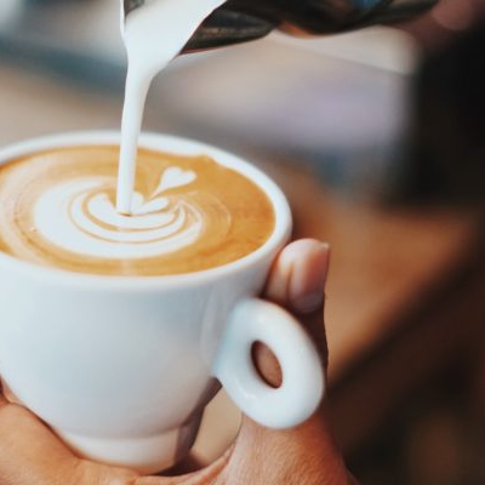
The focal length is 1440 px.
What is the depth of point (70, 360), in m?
0.369
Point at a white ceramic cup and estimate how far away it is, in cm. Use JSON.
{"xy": [132, 331], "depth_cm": 36.1}
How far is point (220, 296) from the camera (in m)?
0.363
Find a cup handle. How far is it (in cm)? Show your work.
Position in the image: (287, 355)
Edge pixels: (240, 302), (296, 423)
Apparent span = sqrt((296 - 240)^2 + (423 - 302)^2) = 133 px
Real span: about 3.3 cm
Depth = focal length * real span / apparent span = 1440 * 3.3 / 133 = 35.7 cm
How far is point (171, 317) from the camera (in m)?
0.361
